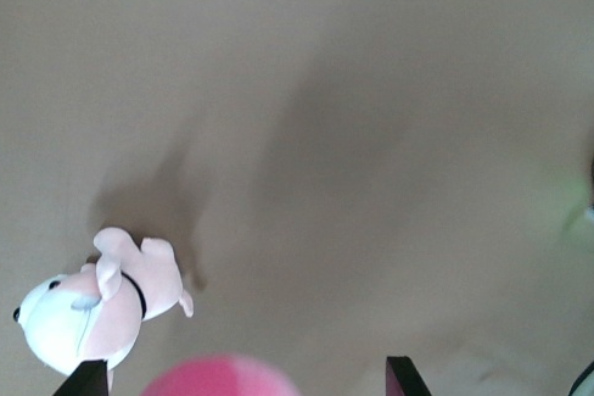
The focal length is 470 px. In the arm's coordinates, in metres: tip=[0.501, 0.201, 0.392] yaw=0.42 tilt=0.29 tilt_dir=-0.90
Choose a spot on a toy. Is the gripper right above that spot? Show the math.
Toy: at (82, 316)
Going straight down, the gripper lands at: (238, 111)
Error right in the picture ≈ -0.150 m
Error up in the picture ≈ -0.150 m
Picture right, in the arm's axes = (cos(yaw), sin(yaw)) = (cos(0.42), sin(0.42)) = (0.913, 0.408)
Picture up, in the arm's axes = (-sin(yaw), cos(yaw)) = (-0.408, 0.913)
Move = error right · picture right + error up · picture up = -0.150 · (0.913, 0.408) + (-0.150) · (-0.408, 0.913) = (-0.076, -0.198) m
Target = tip + move = (0.501, 0.201) + (-0.076, -0.198) = (0.425, 0.003) m
Length of the move = √((-0.076)² + (-0.198)²) = 0.212 m
Lined up (within 0.02 m)? 0.212 ≥ 0.02, so no
